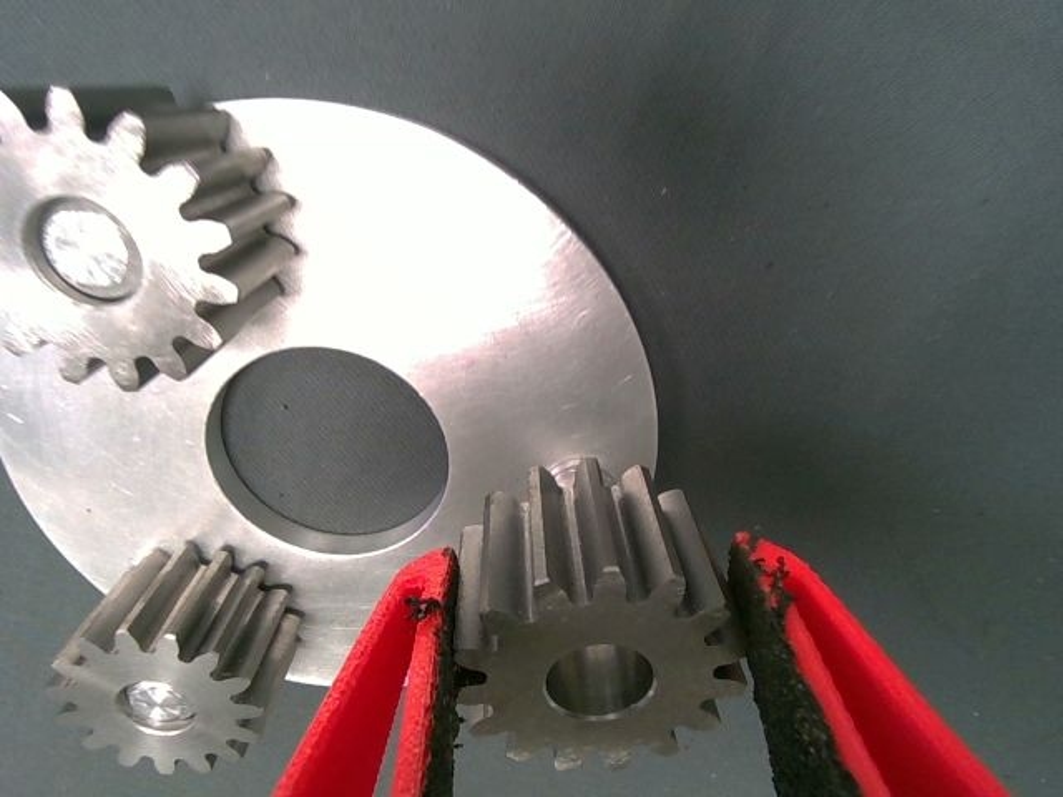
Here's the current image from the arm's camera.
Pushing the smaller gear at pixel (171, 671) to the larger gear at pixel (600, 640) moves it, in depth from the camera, closer
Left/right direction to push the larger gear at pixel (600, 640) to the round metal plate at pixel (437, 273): left.
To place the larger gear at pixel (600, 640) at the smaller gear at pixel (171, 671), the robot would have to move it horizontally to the left in the image.
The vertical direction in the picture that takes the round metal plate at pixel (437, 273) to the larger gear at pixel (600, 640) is down.
